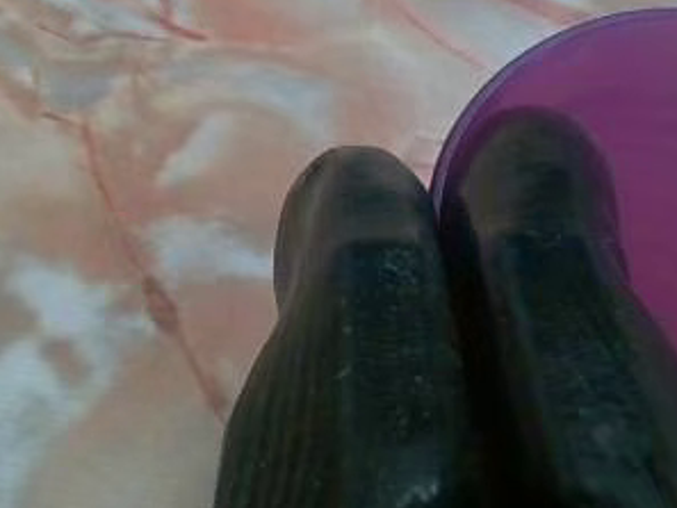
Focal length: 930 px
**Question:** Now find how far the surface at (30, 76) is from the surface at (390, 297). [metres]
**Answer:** 0.158 metres

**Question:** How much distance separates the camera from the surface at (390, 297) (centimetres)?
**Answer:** 7.0 centimetres

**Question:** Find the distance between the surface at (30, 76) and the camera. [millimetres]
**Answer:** 204 millimetres

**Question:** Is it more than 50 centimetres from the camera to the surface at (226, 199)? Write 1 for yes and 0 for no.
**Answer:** 0

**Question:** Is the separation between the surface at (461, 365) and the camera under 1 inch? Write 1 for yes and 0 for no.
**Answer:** 0

